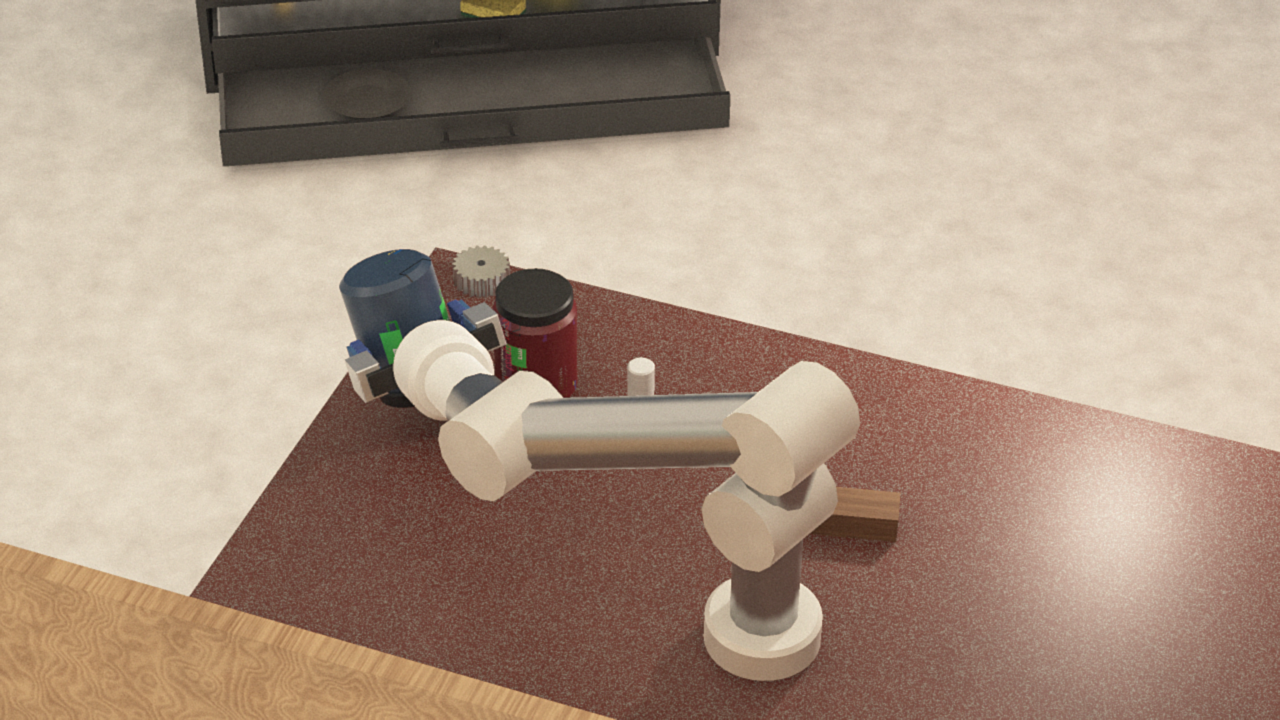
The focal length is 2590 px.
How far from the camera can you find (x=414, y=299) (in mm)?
2250

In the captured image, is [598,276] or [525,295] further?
[598,276]

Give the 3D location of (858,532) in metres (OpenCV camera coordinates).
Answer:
(0.189, 0.149, 2.241)

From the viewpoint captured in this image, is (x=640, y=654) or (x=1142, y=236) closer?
(x=640, y=654)

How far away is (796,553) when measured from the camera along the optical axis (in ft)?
6.763

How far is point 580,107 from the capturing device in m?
4.156

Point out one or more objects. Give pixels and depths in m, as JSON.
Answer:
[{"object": "gear", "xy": [480, 270], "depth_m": 2.491}]

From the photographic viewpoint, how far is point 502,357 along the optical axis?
234.0 centimetres

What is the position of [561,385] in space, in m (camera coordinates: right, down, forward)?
(-0.071, 0.023, 2.355)

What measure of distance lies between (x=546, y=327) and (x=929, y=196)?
190.2cm

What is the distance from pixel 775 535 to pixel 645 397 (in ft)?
0.483

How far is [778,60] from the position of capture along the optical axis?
14.448 feet

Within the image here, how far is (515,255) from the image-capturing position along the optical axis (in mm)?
3989

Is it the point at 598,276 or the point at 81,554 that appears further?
the point at 598,276

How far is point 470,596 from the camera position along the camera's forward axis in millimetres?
2188

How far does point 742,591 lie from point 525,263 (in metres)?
1.935

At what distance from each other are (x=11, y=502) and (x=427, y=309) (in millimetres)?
1486

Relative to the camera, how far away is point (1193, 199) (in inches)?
162.04
